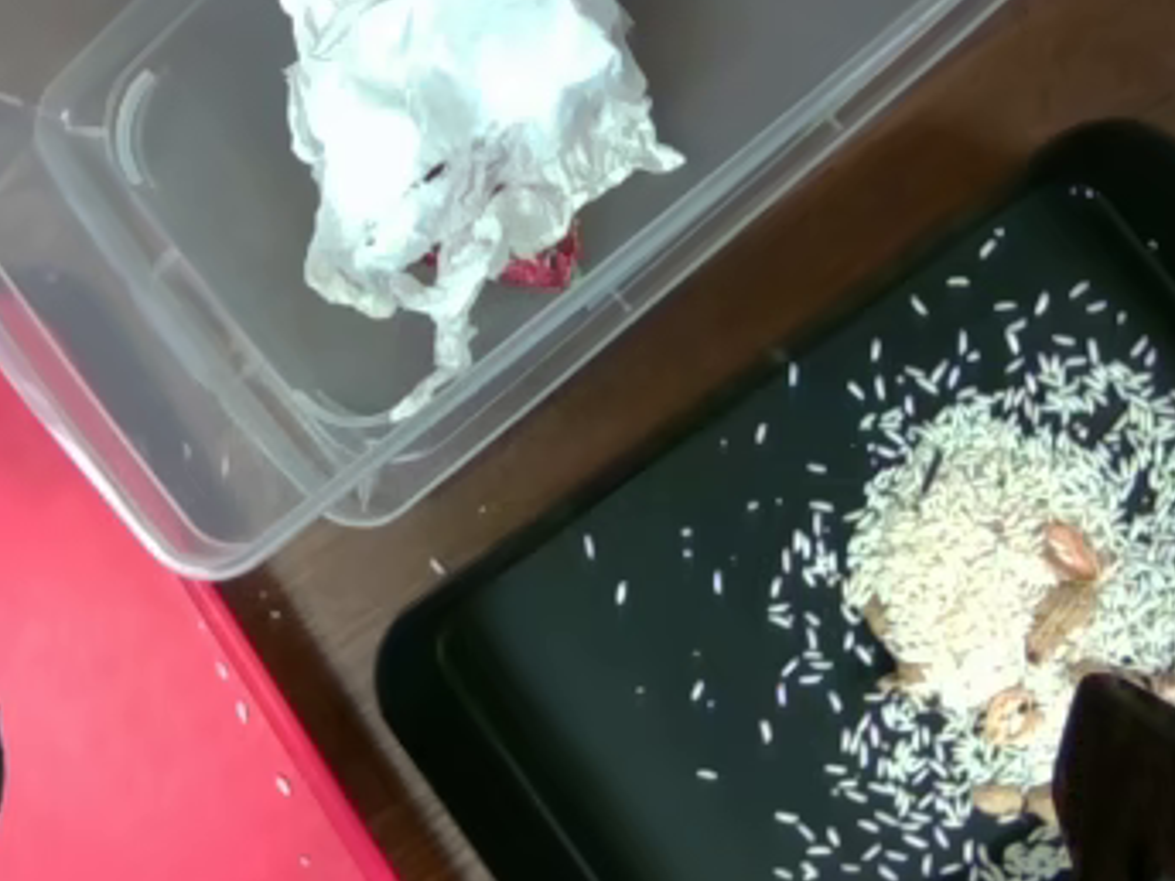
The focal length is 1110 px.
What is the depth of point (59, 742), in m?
0.37
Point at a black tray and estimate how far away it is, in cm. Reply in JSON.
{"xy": [555, 732], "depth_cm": 35.0}
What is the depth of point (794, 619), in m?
0.34
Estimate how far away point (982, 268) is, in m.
0.33
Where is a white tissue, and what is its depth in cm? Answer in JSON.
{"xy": [473, 104], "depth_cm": 31.6}
